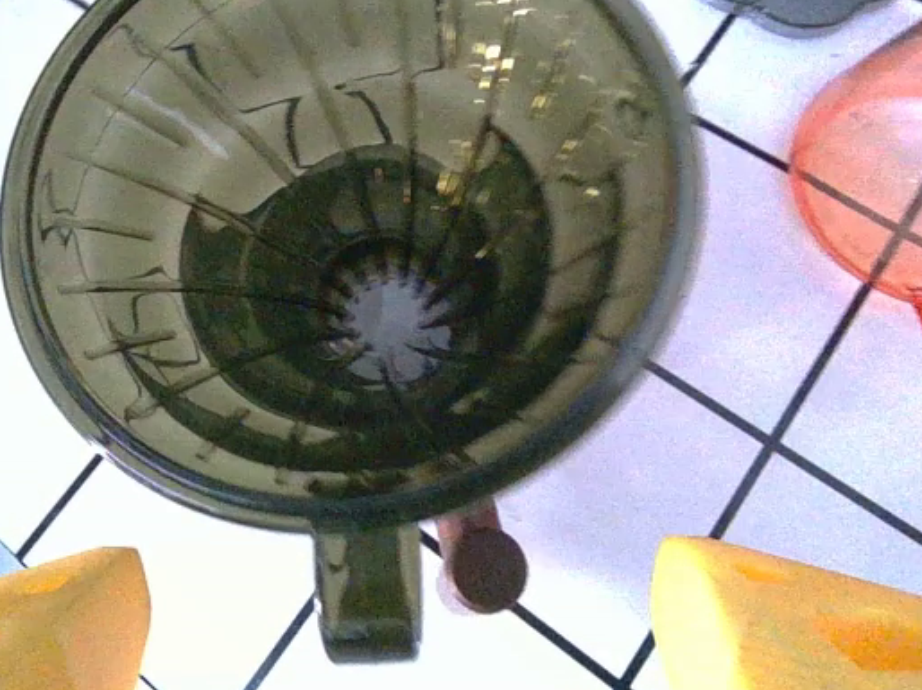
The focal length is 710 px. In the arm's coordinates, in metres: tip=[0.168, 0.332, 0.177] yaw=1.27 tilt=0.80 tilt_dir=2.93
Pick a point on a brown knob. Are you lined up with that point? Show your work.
Brown knob: pixel (487, 567)
Spot straight below the gripper: (403, 579)
Gap right in the image ≈ 0.013 m
Gap up in the image ≈ 0.001 m
Image right, in the arm's axes = (cos(yaw), sin(yaw)) = (cos(1.27), sin(1.27)) = (0.296, 0.955)
Image up, in the arm's axes = (-sin(yaw), cos(yaw)) = (-0.955, 0.296)
Move = gap right × image right + gap up × image up = 0.013 × (0.296, 0.955) + 0.001 × (-0.955, 0.296) = (0.003, 0.013) m
Goal = tip + move = (0.168, 0.332) + (0.003, 0.013) = (0.171, 0.345) m
Distance to move = √(0.003² + 0.013²) = 0.013 m
Lined up (within 0.02 m)? 0.013 < 0.02, so yes
